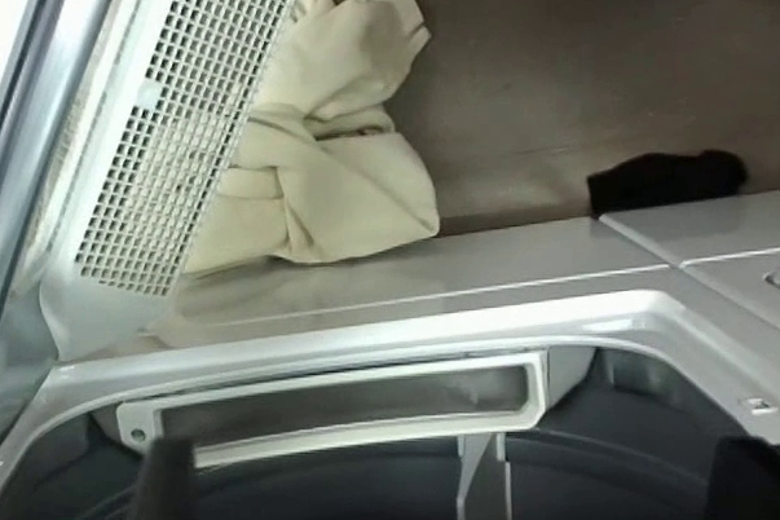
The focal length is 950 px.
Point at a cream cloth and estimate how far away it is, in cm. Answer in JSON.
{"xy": [338, 181], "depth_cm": 113.3}
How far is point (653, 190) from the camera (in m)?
1.180
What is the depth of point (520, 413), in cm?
89.6
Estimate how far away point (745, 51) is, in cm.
112.4
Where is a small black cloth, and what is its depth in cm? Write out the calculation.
Location: (670, 181)
Endpoints: (587, 190), (745, 166)
Span in pixels = √((745 − 587)² + (190 − 166)²) = 160 px
Actual span ≈ 18.9 cm
Depth = focal length × actual span ÷ span in pixels = 950 × 18.9 ÷ 160 = 112.2 cm
